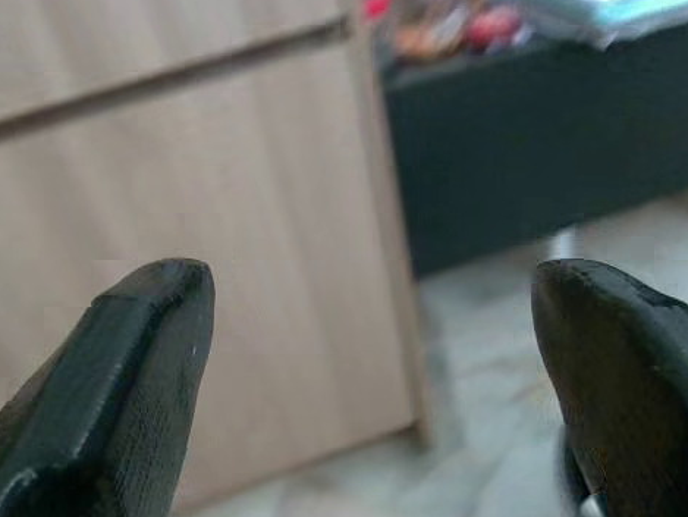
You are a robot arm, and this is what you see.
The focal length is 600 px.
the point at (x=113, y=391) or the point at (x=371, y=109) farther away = the point at (x=371, y=109)
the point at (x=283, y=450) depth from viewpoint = 88.9cm
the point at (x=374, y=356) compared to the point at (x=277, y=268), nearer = the point at (x=277, y=268)
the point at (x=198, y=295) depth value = 9.4cm
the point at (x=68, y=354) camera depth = 6.6cm
